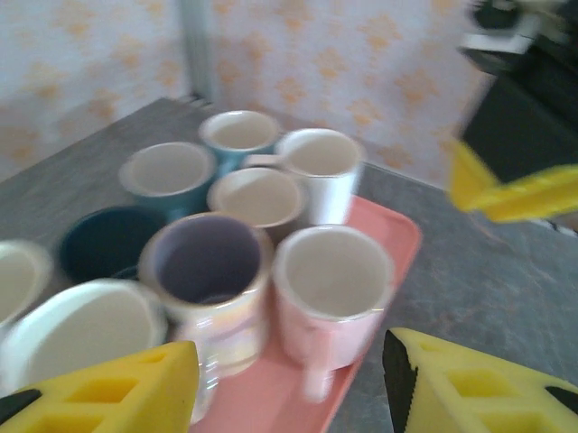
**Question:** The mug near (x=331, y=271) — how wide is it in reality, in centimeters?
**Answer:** Looks like 8.0 centimeters.

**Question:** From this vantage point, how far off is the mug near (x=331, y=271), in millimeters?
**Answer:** Looks like 283 millimeters.

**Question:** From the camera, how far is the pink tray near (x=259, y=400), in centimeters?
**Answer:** The depth is 28.7 centimeters.

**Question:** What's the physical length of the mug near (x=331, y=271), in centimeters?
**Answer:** Looks like 11.3 centimeters.

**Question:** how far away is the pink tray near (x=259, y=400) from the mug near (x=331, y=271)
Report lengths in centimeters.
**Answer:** About 12.2 centimeters apart.

